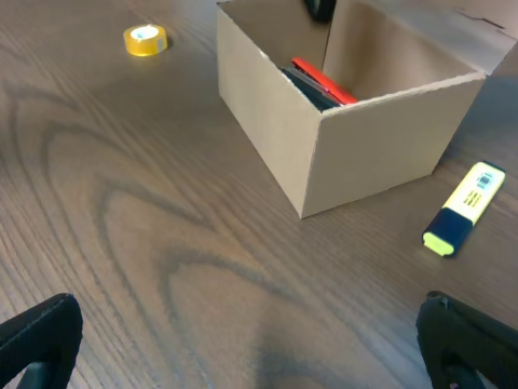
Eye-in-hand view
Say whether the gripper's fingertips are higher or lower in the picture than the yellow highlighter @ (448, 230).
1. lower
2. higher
1
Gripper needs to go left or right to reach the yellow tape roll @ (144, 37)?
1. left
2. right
1
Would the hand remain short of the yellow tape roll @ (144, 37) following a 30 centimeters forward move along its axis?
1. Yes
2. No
1
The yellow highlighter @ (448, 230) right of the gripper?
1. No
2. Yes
2
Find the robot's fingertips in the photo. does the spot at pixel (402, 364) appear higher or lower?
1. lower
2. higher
1
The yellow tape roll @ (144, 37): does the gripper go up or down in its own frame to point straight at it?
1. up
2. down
1
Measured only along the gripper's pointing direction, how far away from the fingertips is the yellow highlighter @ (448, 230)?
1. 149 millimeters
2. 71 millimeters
1
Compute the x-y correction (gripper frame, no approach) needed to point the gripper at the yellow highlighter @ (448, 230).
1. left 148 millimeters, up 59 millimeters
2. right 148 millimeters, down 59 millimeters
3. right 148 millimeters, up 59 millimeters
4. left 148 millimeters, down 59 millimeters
2
